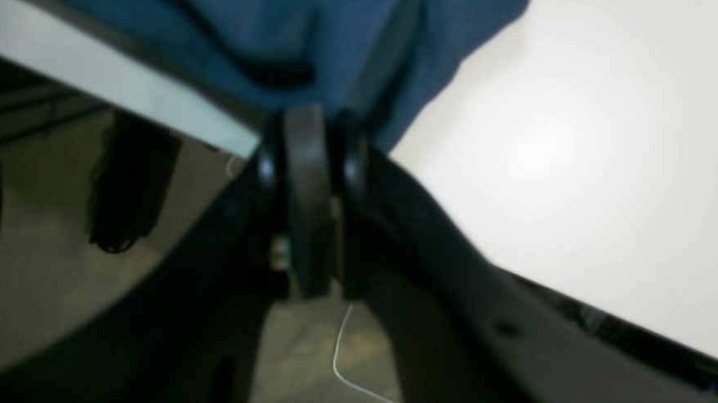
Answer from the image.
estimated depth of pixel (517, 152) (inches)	6
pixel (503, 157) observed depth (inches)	6
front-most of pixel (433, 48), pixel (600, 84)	pixel (433, 48)
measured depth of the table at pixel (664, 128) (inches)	6
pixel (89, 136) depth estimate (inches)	32
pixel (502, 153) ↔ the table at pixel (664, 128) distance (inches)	2
